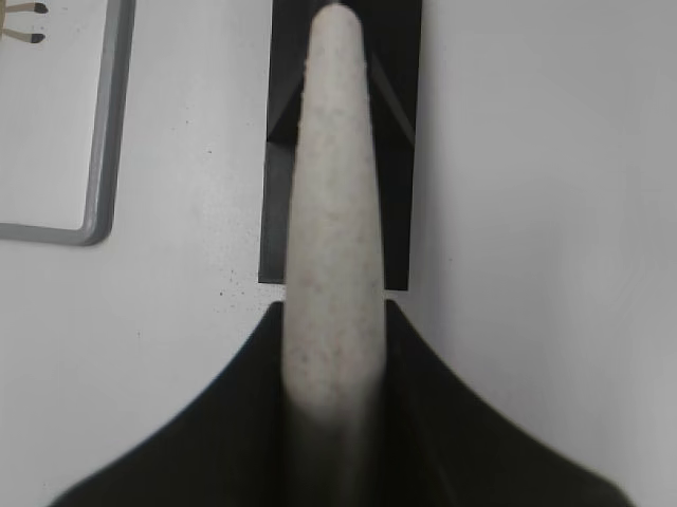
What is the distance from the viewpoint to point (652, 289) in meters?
0.273

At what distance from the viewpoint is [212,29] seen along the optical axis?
27.7cm

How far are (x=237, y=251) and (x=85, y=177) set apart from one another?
0.285ft

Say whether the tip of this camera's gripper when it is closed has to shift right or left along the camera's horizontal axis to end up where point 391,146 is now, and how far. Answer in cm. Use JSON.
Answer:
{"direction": "right", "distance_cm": 2.7}

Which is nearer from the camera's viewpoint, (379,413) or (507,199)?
(379,413)

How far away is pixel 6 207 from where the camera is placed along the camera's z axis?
272 mm

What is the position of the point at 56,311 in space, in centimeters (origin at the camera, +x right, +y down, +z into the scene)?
(-14.9, 4.0, 27.5)

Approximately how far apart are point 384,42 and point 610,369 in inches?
8.15

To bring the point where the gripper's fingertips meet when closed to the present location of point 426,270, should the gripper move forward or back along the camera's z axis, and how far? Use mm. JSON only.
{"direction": "forward", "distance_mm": 153}

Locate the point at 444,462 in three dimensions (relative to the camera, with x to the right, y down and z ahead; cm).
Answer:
(1.2, 2.7, 6.2)

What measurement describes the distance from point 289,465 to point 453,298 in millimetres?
200

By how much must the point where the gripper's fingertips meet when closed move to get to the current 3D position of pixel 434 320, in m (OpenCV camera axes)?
(0.050, 0.020, 0.152)

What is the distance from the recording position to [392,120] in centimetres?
21.7

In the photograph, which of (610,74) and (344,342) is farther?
(610,74)

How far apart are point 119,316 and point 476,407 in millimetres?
241

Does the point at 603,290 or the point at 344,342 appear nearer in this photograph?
the point at 344,342

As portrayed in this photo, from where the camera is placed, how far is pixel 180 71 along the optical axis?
10.90 inches

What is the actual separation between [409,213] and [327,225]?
187mm

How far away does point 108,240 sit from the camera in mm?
276

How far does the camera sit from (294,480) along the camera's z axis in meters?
0.085

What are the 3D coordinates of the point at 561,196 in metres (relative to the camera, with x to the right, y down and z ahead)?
(0.115, -0.020, 0.274)

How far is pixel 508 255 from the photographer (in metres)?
0.274

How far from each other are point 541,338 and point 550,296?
0.074 feet

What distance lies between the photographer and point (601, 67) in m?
0.274

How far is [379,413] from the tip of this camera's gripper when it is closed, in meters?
0.035
